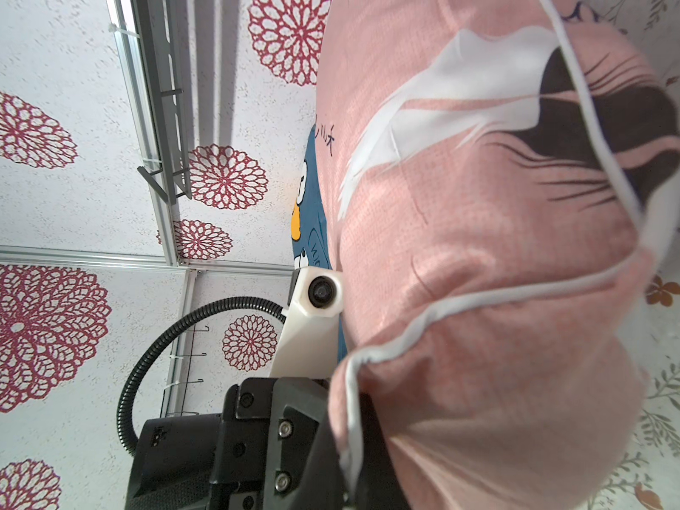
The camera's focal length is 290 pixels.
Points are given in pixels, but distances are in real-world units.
Point (18, 384) is how far from point (676, 296)? Answer in a sentence.
From point (676, 296) to point (18, 384) it is 1153 millimetres.

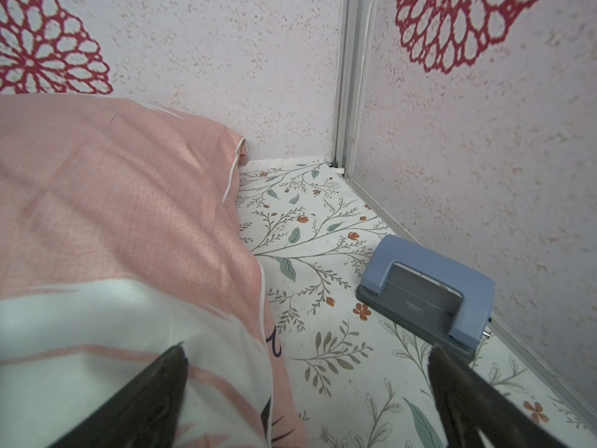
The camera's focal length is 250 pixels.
Point (278, 143) is how far from point (157, 378)? Answer in a sentence.
From point (157, 378) to point (278, 143) it is 461 millimetres.

